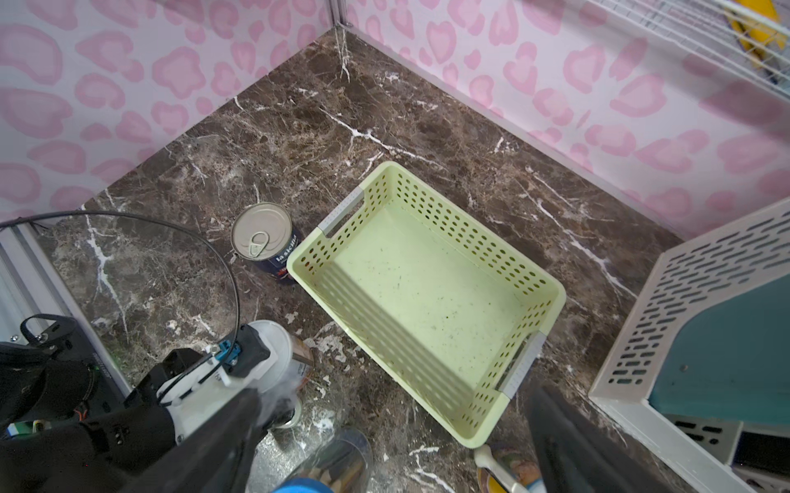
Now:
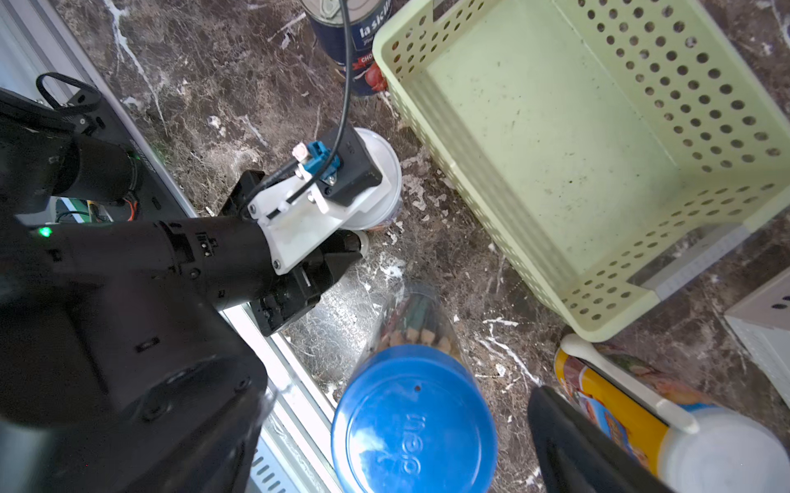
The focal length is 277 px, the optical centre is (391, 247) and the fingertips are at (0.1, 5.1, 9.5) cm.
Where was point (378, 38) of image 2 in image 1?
[289, 259]
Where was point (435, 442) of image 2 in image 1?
out of view
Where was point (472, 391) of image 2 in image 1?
out of view
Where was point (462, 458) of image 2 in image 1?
out of view
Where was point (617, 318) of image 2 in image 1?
[485, 422]
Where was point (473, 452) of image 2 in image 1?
out of view
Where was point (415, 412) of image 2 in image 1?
out of view
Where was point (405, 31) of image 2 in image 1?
[308, 250]
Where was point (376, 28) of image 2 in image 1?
[288, 254]
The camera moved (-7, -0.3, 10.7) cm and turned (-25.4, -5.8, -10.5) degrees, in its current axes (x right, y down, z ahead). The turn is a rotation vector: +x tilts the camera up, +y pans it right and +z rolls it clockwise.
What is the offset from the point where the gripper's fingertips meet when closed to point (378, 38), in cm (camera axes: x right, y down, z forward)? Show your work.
Same point in image 1: (289, 259)
Lens distortion: small, but non-square pixels can throw off triangulation
Estimated depth ≈ 22.3 cm
Right of the camera ≈ -1.1 cm
Down from the camera ≈ -15.7 cm
From the fingertips = (right, down, depth) - fingertips = (-1.1, -15.7, 22.3) - (0.1, 5.1, 9.5) = (-1.2, -20.8, 12.8) cm
Would the fingertips close on that exact spot? no
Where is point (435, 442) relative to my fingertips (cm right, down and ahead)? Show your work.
Same point in image 1: out of view, so can't triangulate
Estimated depth ≈ 10.9 cm
Right of the camera ≈ 1.7 cm
Down from the camera ≈ 7.2 cm
From the fingertips = (right, down, depth) - fingertips = (1.7, 7.2, 10.9) - (0.1, 5.1, 9.5) = (1.6, 2.1, 1.4) cm
Would the fingertips close on that exact spot? no
